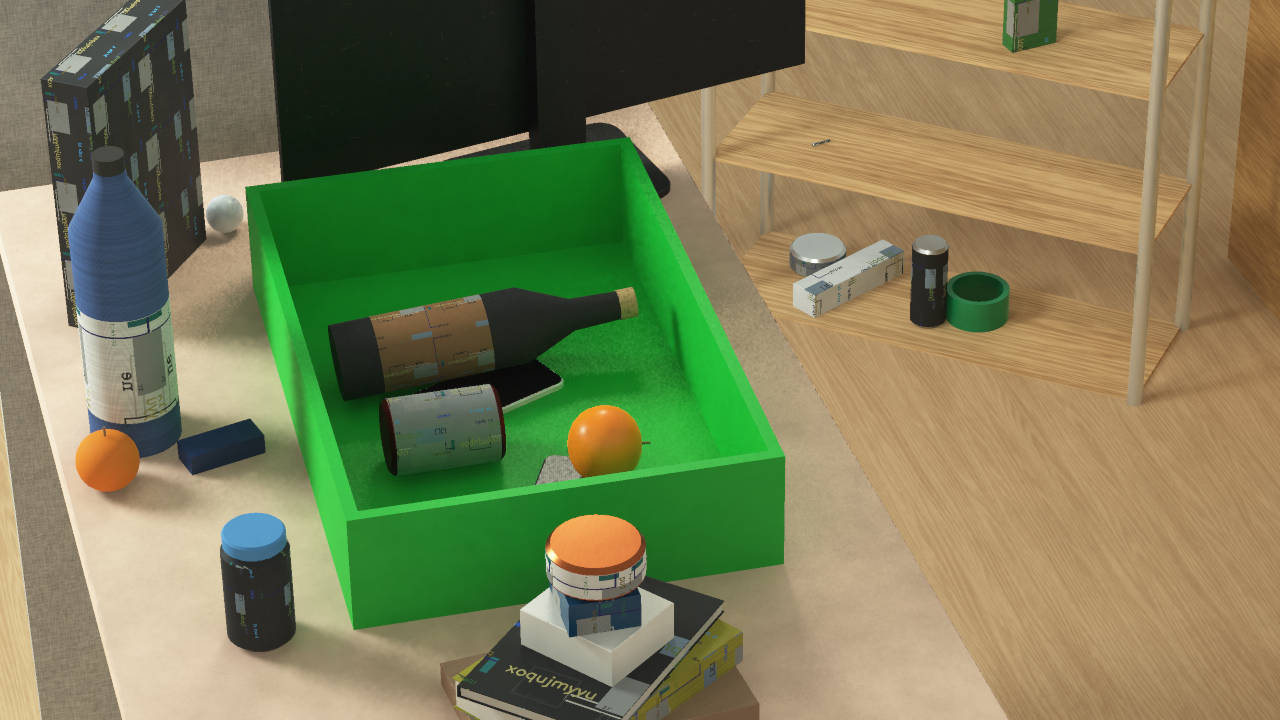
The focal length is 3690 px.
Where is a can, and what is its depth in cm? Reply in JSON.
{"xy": [442, 429], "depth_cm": 346.2}
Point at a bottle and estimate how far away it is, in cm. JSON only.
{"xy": [124, 309], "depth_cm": 344.4}
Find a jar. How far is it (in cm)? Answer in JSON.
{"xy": [257, 582], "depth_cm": 322.9}
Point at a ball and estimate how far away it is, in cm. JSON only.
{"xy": [224, 213], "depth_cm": 385.9}
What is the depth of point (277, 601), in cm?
324.8
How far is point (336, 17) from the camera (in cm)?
373.5
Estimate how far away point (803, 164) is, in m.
5.344
